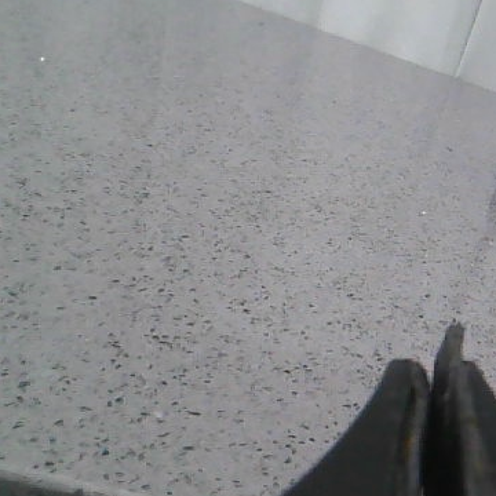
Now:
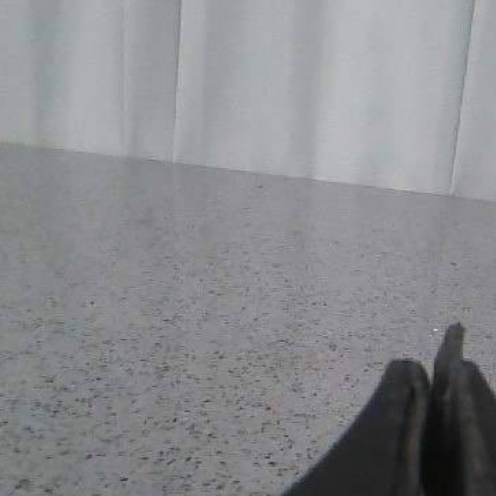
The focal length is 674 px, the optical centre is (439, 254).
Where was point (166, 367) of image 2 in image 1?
[145, 193]
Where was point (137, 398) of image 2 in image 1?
[113, 219]
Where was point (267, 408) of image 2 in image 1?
[247, 256]
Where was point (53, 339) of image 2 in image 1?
[27, 140]
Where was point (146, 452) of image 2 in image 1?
[119, 275]
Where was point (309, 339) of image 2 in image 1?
[296, 195]
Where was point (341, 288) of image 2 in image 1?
[333, 150]
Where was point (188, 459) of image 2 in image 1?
[161, 290]
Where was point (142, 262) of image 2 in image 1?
[128, 78]
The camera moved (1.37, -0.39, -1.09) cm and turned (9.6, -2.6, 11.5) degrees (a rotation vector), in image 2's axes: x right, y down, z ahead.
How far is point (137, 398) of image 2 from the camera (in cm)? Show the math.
Same point in image 1: (113, 219)
Lens distortion: small
Corrected for the turn = (113, 219) rotated by (-9.6, 2.6, -11.5) degrees = (157, 394)
Parallax in x = 157 − 137 = 20 px
Pixels from centre = 157 − 439 = -282 px
Depth = (focal length × move right − pixels from centre × move ahead) ÷ parallax = (674 × 1.37 − (-282) × (-1.09)) ÷ 20 = (923.38 − 307.38) ÷ 20 = 616 ÷ 20 = 30.8 cm
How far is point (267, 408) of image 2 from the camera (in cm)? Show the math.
Same point in image 1: (247, 256)
Lens distortion: small
Corrected for the turn = (247, 256) rotated by (-9.6, 2.6, -11.5) degrees = (292, 404)
Parallax in x = 292 − 267 = 25 px
Pixels from centre = 292 − 439 = -147 px
Depth = (focal length × move right − pixels from centre × move ahead) ÷ parallax = (674 × 1.37 − (-147) × (-1.09)) ÷ 25 = (923.38 − 160.23) ÷ 25 = 763.15 ÷ 25 = 30.5 cm
